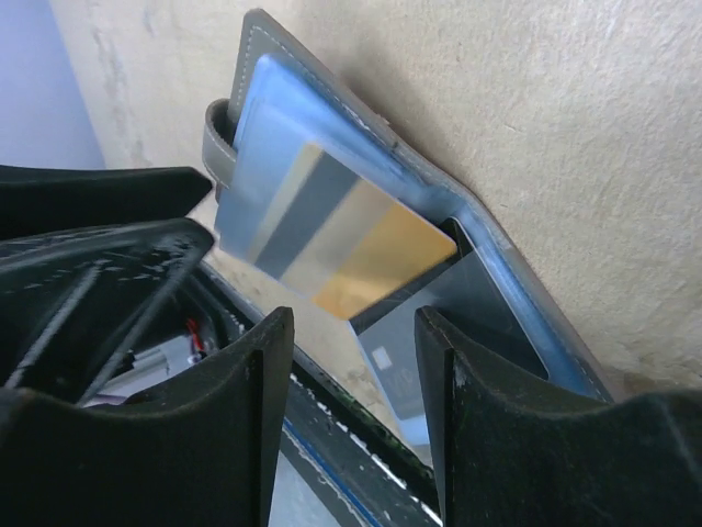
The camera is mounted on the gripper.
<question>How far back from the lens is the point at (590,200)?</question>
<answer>around 98 millimetres</answer>
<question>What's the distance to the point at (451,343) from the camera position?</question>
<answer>around 107 millimetres</answer>
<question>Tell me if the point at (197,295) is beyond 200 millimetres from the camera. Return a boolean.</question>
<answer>true</answer>
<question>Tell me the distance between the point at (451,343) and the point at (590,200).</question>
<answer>around 46 millimetres</answer>
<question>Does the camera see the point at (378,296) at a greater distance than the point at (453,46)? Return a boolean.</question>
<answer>true</answer>
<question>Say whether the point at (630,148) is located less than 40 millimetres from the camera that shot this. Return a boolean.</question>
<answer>false</answer>
